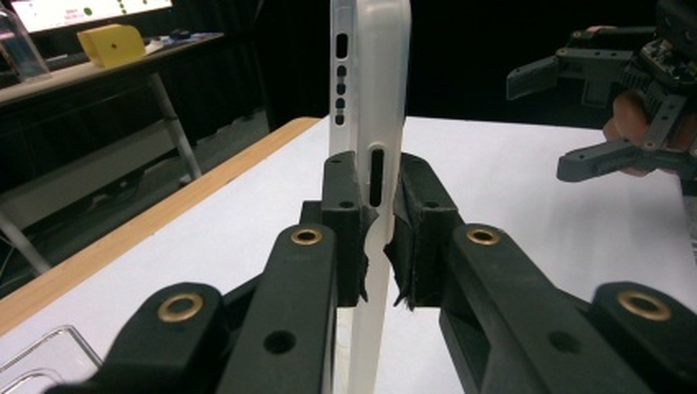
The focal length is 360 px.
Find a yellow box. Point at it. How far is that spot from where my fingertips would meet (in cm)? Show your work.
Where the fingertips would meet: pixel (380, 217), depth: about 11.2 cm
Yellow box: pixel (112, 41), depth: about 108.6 cm
Forward = object depth - fingertip depth = 108.6 - 11.2 = 97.4 cm
Right of the fingertips: about -73.2 cm
Down from the fingertips: about -48.3 cm
Straight-line distance = sqrt(forward^2 + right^2 + down^2) = sqrt(97.4^2 + (-73.2)^2 + (-48.3)^2) = 131.1 cm
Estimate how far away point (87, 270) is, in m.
0.412
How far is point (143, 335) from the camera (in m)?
0.052
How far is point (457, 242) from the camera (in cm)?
7.3
